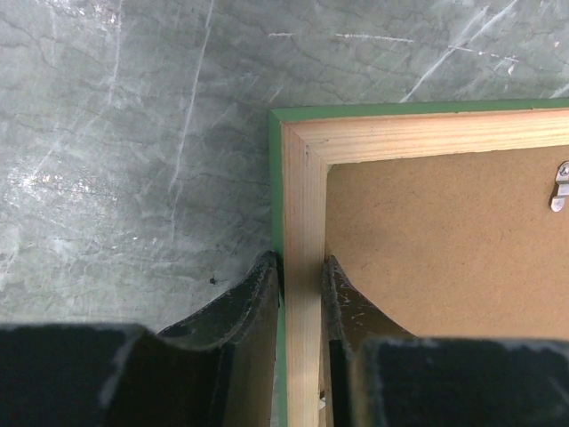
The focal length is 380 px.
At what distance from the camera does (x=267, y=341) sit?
0.091 meters

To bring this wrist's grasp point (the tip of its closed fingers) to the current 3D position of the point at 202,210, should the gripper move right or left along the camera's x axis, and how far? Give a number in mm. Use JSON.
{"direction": "left", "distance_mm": 37}

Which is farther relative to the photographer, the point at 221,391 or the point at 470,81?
the point at 470,81

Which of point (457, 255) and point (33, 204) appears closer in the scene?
point (33, 204)

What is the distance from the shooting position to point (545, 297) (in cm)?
19.5

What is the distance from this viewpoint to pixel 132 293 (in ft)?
0.485

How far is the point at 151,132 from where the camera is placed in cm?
12.6

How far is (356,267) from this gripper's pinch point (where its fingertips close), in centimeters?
2.3

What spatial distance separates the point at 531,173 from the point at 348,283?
0.351ft

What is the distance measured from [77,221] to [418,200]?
0.400 ft

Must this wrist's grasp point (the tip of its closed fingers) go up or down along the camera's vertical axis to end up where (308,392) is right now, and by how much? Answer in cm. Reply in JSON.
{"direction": "down", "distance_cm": 6.0}

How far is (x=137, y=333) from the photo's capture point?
37 millimetres

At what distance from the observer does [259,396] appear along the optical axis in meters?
0.081

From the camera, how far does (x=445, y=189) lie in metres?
0.149

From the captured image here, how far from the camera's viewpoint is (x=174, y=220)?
0.140m

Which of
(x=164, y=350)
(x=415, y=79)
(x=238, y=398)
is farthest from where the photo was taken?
(x=415, y=79)

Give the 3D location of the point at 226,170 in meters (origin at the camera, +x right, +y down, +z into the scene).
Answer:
(-0.020, -0.015, 0.136)

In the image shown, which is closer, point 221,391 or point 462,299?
point 221,391

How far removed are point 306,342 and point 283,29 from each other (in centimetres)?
11.5

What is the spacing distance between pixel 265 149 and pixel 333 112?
28 mm

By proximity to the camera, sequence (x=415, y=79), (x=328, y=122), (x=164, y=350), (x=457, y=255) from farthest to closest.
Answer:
(x=457, y=255)
(x=415, y=79)
(x=328, y=122)
(x=164, y=350)

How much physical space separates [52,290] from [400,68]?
14.6cm

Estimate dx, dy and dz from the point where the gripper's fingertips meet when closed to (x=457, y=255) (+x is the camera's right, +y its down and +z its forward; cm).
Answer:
(7.0, 0.1, 1.7)

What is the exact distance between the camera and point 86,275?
0.141m

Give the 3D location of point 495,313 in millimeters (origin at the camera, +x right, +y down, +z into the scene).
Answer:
(110, 52, 190)

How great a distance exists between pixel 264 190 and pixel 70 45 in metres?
0.072

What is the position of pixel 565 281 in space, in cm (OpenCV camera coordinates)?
(15.3, 3.7, 19.4)
